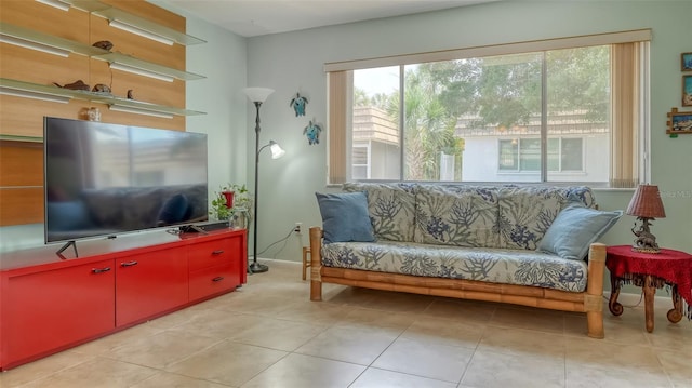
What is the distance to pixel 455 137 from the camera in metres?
4.10

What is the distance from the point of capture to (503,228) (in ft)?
11.5

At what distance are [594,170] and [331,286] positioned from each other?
2444mm

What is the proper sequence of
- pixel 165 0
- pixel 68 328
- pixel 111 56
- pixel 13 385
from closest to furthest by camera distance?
pixel 13 385
pixel 68 328
pixel 111 56
pixel 165 0

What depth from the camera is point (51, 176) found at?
2498 millimetres

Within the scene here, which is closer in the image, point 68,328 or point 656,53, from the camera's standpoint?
point 68,328

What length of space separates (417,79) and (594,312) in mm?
2569

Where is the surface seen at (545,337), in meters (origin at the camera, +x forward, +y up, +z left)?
(2.69, -0.89, -1.23)

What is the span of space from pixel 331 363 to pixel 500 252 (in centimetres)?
161

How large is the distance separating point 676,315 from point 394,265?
1864 mm

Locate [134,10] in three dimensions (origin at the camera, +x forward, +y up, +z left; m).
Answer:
(3.56, 1.50, 1.72)

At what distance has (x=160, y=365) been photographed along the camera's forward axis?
229 cm

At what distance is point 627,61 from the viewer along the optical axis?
136 inches

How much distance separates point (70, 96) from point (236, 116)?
1.89m

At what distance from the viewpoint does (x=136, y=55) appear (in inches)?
143

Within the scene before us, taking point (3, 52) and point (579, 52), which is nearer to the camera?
point (3, 52)

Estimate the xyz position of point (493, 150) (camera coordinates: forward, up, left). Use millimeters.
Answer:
(3955, 391, -1335)

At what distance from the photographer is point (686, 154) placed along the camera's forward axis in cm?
333

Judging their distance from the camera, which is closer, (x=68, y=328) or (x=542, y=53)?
(x=68, y=328)

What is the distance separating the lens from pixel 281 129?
15.6 ft

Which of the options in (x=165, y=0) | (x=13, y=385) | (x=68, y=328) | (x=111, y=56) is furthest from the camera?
(x=165, y=0)

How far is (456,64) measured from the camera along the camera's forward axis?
13.4 ft

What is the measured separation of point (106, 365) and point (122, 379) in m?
0.23
